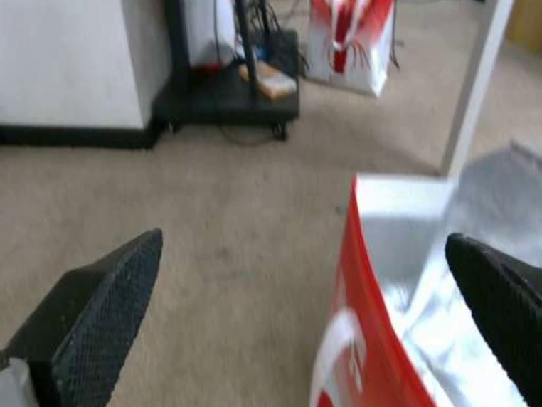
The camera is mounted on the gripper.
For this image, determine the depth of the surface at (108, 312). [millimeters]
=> ~80 millimeters.
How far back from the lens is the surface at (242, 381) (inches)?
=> ~19.6 inches.
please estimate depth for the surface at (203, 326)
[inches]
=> ~22.2 inches.
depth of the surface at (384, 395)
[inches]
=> ~7.8 inches.
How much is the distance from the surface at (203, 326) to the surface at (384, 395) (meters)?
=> ~0.412 meters.
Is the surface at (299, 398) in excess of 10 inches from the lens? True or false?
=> True.
